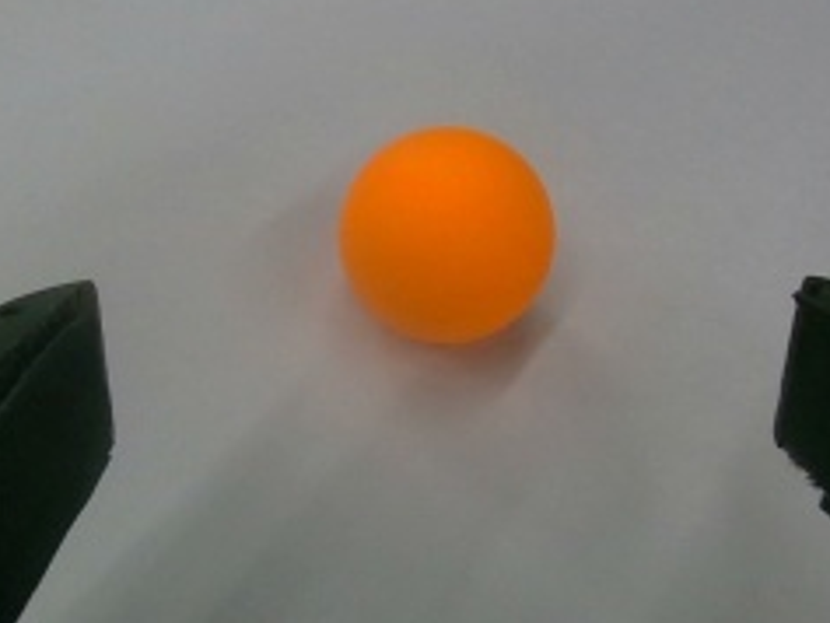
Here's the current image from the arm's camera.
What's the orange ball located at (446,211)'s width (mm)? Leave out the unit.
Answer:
38
